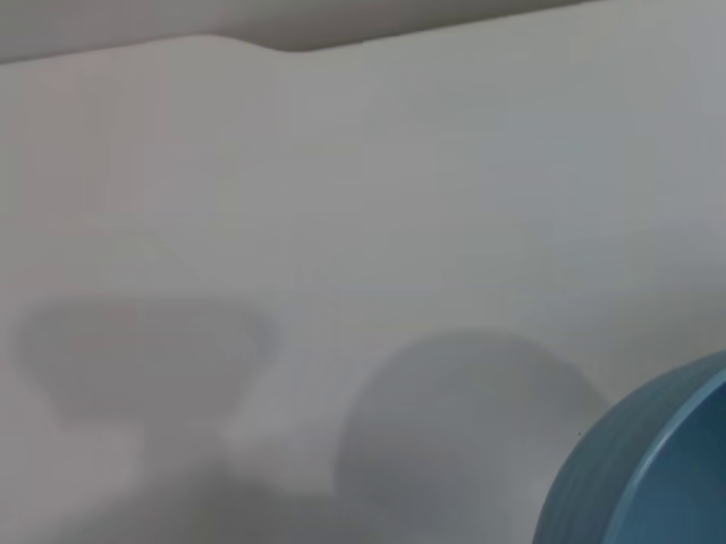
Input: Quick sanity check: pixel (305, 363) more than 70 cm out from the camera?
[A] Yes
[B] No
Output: B
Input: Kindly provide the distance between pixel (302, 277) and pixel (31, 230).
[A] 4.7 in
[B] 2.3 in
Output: A
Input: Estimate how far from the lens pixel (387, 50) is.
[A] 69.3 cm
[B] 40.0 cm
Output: B
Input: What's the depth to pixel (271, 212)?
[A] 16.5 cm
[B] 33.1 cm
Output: B
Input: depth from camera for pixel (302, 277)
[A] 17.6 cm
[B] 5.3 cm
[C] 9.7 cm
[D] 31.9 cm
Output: D
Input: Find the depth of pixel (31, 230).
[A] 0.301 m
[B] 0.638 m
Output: A
